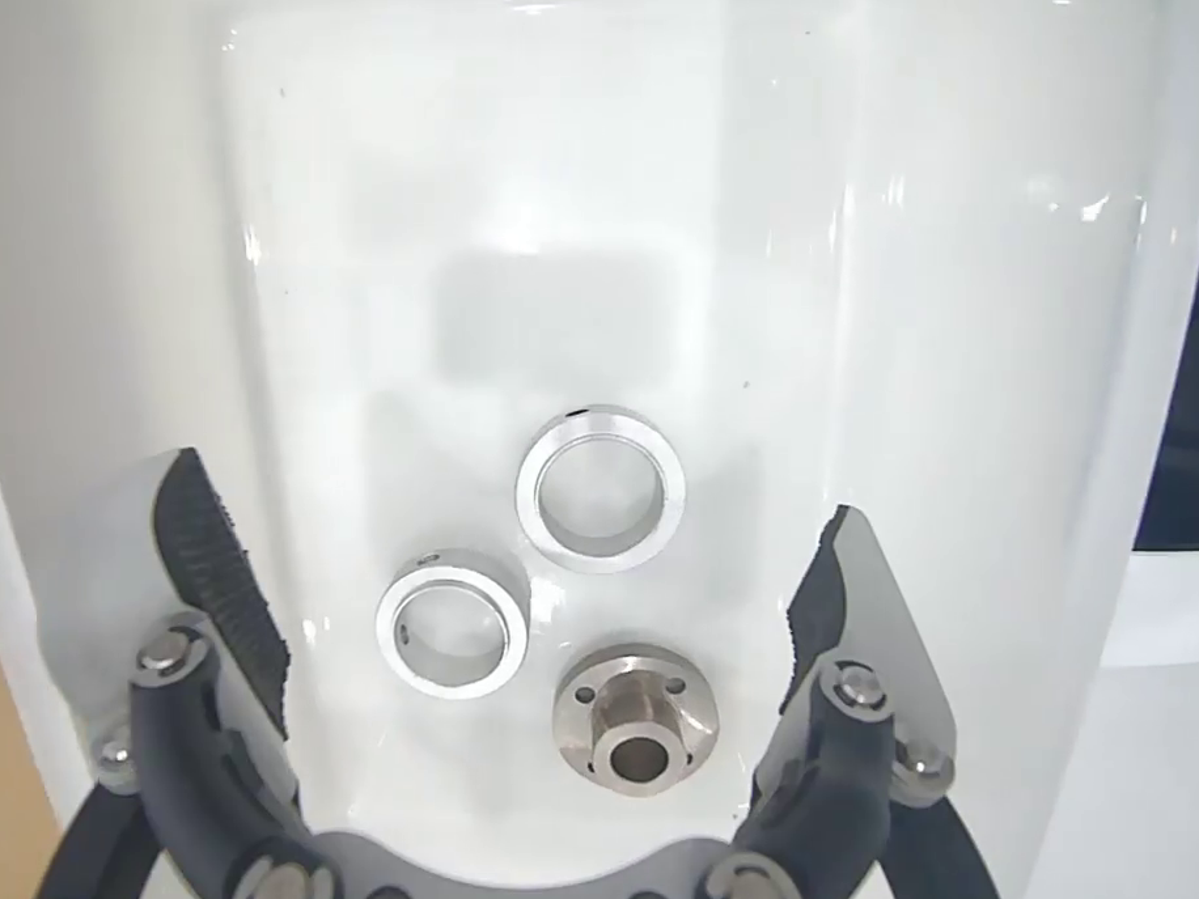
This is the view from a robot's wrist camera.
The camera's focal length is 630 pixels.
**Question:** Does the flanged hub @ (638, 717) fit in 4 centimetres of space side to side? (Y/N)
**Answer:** N

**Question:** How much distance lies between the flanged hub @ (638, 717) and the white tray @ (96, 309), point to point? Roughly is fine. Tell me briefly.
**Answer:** About 21 centimetres, straight-line.

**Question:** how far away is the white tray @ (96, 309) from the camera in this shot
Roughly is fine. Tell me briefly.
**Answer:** I'd say 18 centimetres.

